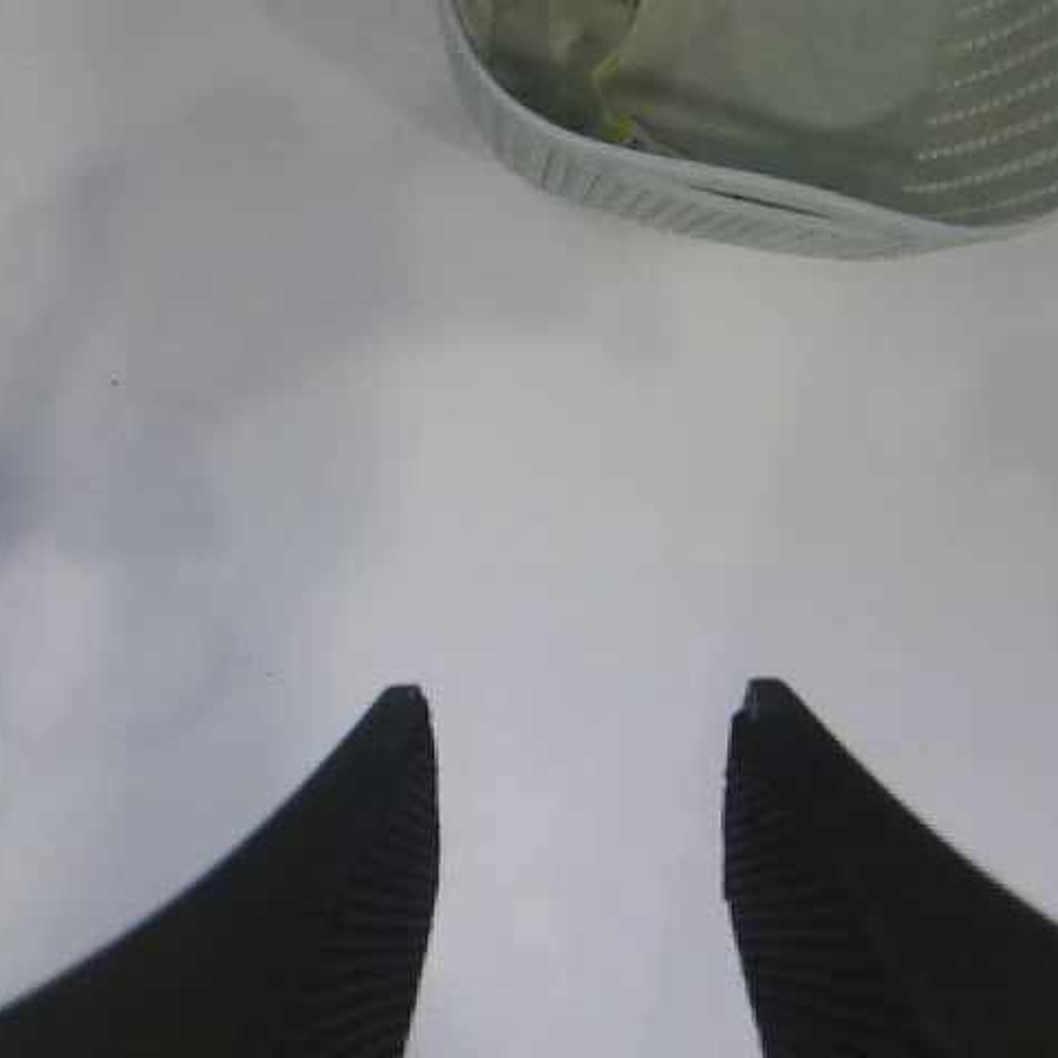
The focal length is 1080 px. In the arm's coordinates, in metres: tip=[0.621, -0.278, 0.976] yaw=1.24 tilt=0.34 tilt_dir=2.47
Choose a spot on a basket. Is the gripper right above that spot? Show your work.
Basket: pixel (805, 131)
Going straight down, the gripper lands at: (487, 511)
Error right in the picture ≈ 0.094 m
Error up in the picture ≈ 0.108 m
Picture right, in the arm's axes = (cos(yaw), sin(yaw)) = (cos(1.24), sin(1.24)) = (0.325, 0.946)
Picture up, in the arm's axes = (-sin(yaw), cos(yaw)) = (-0.946, 0.325)
Move = error right × picture right + error up × picture up = 0.094 × (0.325, 0.946) + 0.108 × (-0.946, 0.325) = (-0.072, 0.124) m
Target = tip + move = (0.621, -0.278) + (-0.072, 0.124) = (0.549, -0.154) m
Length of the move = √((-0.072)² + 0.124²) = 0.143 m
Lined up (within 0.02 m)? 0.143 ≥ 0.02, so no
